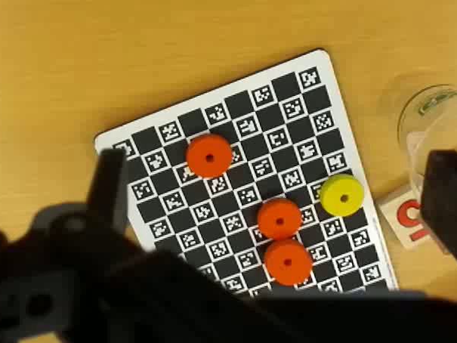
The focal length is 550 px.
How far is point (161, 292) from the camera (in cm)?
8.7
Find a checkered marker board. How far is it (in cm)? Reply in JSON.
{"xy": [276, 110], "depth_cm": 44.8}
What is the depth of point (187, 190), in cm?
46.5
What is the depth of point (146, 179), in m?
0.459
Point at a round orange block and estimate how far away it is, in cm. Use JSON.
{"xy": [209, 150], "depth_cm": 45.0}
